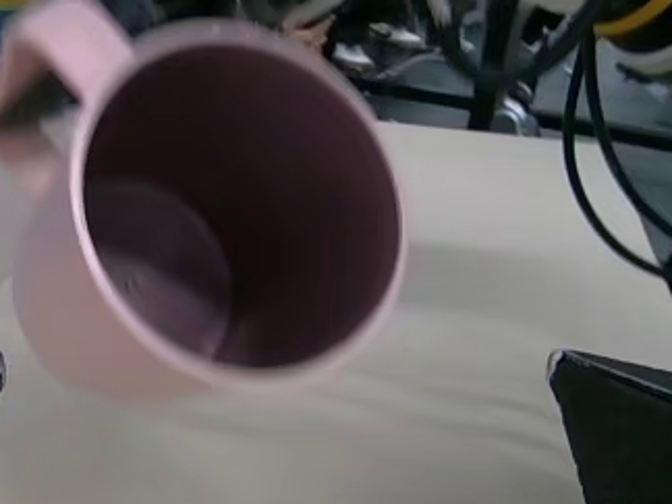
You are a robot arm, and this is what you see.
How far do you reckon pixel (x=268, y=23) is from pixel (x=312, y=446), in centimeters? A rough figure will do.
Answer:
21 centimeters
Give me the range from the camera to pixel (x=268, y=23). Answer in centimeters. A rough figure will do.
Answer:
23 centimeters
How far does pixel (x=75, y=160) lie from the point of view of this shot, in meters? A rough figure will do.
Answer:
0.13 meters
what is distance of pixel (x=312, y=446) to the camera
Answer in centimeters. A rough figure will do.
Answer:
38 centimeters
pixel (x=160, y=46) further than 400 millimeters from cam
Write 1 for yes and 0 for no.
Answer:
0
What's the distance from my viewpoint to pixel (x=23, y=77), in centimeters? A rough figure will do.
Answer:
18 centimeters
